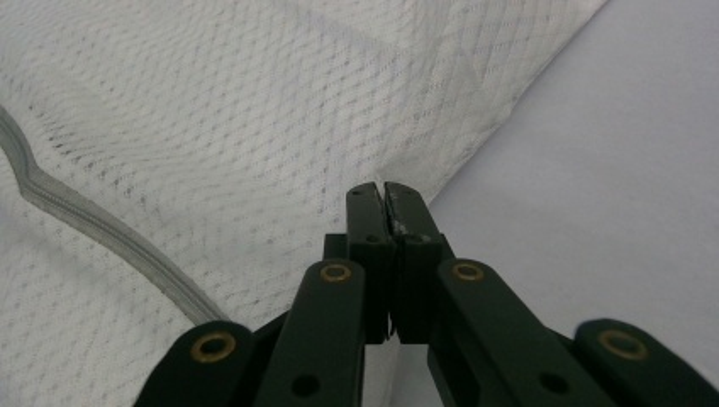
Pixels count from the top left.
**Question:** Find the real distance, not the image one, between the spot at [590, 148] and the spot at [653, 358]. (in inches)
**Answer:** ~4.2 inches

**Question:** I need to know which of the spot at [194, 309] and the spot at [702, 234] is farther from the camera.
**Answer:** The spot at [194, 309] lies farther out.

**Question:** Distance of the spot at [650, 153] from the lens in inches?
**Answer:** It's roughly 5.2 inches from the lens.

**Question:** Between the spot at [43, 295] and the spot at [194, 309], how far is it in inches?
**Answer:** It comes to 3.2 inches.

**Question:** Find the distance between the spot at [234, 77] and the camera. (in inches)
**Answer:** It's 7.6 inches away.

